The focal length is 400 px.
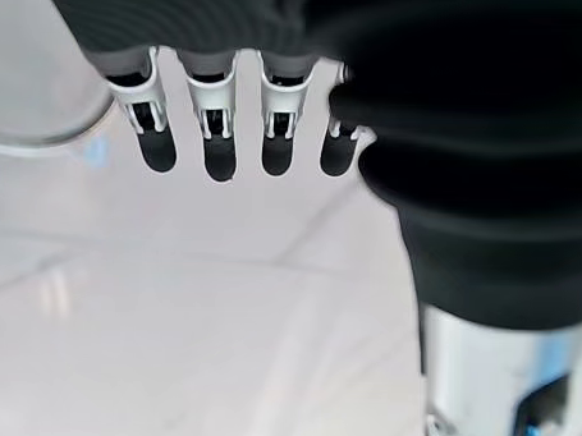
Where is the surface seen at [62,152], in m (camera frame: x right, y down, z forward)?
(-0.271, -0.077, 0.470)

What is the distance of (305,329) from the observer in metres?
0.806

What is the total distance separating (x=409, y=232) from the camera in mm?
66

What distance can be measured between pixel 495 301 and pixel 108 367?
2.158 ft

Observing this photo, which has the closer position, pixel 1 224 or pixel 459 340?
pixel 459 340

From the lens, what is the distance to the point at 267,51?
0.219 feet

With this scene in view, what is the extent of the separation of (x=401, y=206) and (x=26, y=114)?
500 millimetres

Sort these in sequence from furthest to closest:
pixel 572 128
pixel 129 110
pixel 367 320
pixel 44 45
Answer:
pixel 367 320, pixel 44 45, pixel 129 110, pixel 572 128

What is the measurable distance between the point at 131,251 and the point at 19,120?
20.5 centimetres

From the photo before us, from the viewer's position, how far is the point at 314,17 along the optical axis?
0.183 ft

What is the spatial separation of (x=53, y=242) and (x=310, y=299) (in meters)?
0.466

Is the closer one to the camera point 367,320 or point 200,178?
point 200,178

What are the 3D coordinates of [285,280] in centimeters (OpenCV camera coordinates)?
(-0.9, 11.7, 73.0)

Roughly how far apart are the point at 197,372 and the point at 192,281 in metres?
0.193

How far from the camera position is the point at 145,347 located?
61.7 centimetres

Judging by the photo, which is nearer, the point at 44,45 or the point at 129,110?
the point at 129,110

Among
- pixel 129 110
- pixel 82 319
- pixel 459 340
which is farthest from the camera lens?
pixel 82 319

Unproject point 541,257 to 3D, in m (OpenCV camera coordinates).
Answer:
(0.036, 0.006, 0.058)

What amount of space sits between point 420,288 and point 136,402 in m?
0.709

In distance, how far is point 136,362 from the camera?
2.029 feet

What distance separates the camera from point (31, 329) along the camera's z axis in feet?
1.687

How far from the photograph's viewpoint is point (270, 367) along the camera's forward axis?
0.792 m

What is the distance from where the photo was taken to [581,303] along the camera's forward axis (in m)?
0.062
